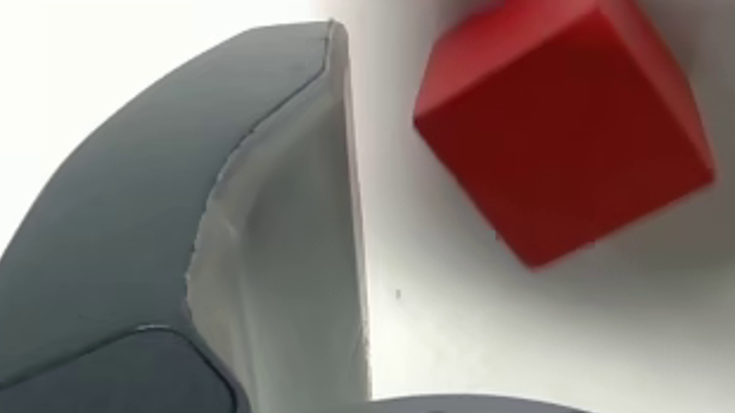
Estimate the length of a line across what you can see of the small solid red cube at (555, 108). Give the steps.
True span: about 5.0 cm
Edge pixels: (489, 7), (630, 221)
Apparent span = sqrt((630 - 489)^2 + (221 - 7)^2) = 256 px
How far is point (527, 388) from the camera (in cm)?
24.3
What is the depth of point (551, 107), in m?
0.161
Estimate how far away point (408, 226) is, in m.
0.227
